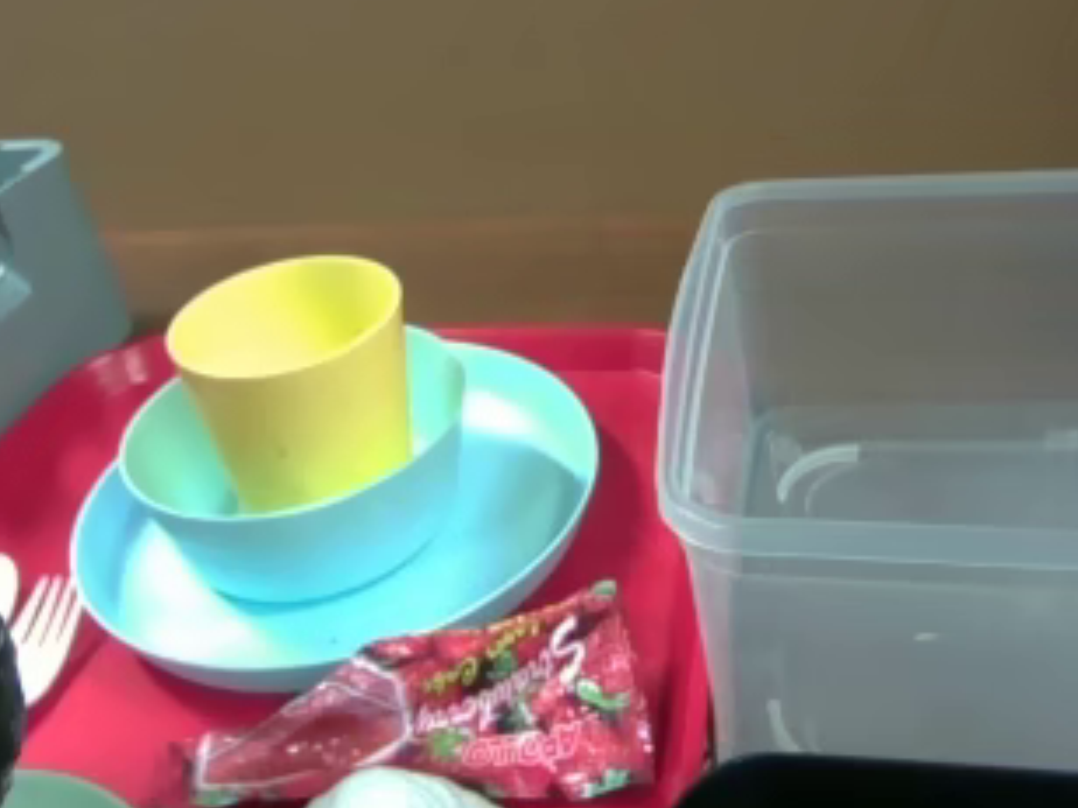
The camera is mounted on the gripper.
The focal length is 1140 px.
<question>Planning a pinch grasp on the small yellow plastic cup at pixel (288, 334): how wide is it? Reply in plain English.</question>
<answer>The small yellow plastic cup at pixel (288, 334): about 6.5 centimetres.</answer>
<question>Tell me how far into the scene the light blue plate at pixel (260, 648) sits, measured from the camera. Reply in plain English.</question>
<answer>34.7 centimetres from the camera.</answer>
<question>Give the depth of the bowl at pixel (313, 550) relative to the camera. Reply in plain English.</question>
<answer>Maybe 34.6 centimetres.</answer>
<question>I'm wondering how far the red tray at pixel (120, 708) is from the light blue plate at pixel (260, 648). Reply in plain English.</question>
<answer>Close to 4.5 centimetres.</answer>
